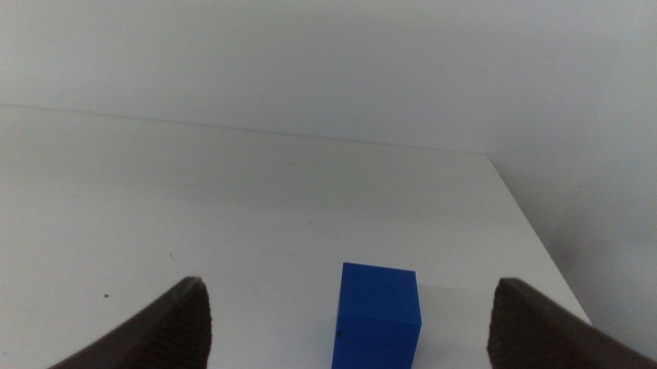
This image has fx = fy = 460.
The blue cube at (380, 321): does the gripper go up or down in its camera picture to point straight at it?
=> I'd say down.
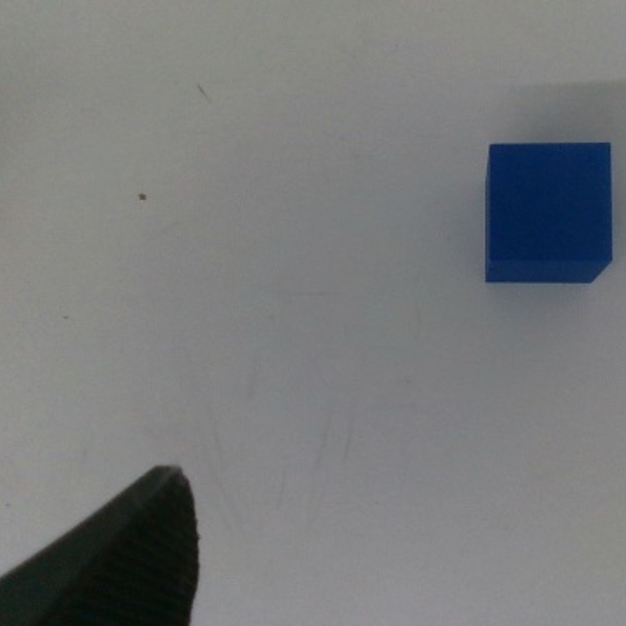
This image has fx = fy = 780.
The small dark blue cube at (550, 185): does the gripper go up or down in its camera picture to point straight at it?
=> I'd say up.
